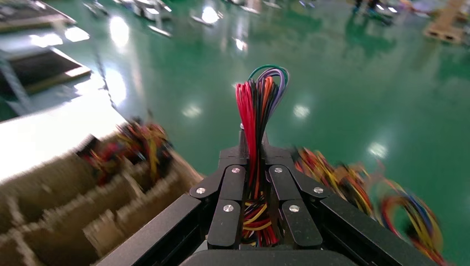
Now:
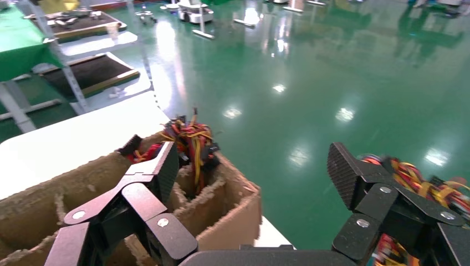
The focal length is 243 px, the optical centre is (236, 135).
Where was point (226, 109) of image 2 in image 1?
[184, 108]
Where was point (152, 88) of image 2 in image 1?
[105, 87]
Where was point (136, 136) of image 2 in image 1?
[91, 136]
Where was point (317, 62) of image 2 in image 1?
[273, 62]
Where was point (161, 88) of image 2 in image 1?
[114, 86]
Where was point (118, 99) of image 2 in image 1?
[67, 97]
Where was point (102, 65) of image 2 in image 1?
[47, 61]
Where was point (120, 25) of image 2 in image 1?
[67, 19]
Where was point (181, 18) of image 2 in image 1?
[136, 13]
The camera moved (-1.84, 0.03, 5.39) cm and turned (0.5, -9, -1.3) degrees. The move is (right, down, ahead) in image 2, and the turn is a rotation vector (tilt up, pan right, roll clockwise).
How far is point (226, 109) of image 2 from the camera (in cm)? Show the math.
Same point in image 1: (184, 108)
Lens distortion: small
Without the rotation = (184, 108) rotated by (-0.5, 9, 1.3) degrees = (224, 110)
Parallax in x = 224 - 226 = -2 px, too small to triangulate
Estimated depth ≈ 236.0 cm
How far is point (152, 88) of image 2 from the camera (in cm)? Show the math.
Same point in image 1: (105, 87)
Lens distortion: small
Without the rotation = (105, 87) rotated by (-0.5, 9, 1.3) degrees = (152, 90)
Parallax in y = 90 - 88 = 2 px, too small to triangulate
Estimated depth ≈ 188.7 cm
